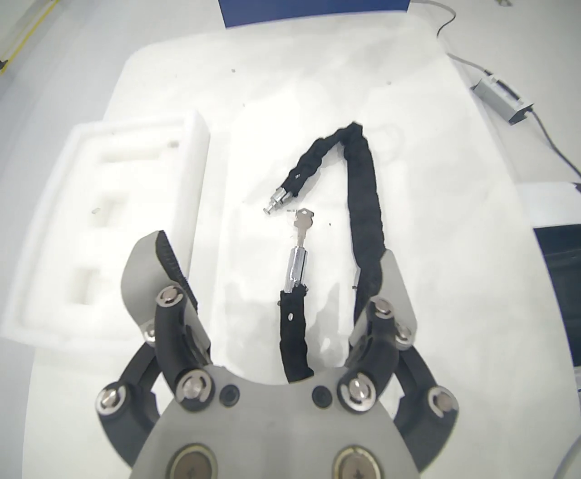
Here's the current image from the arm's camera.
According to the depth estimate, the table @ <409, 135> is 28.5 centimeters from the camera.
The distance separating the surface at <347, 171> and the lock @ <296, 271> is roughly 14.3 centimeters.
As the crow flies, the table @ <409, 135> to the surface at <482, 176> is 10.4 centimeters.
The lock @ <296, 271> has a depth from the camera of 23.5 centimeters.
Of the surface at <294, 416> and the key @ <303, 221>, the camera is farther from the key @ <303, 221>.
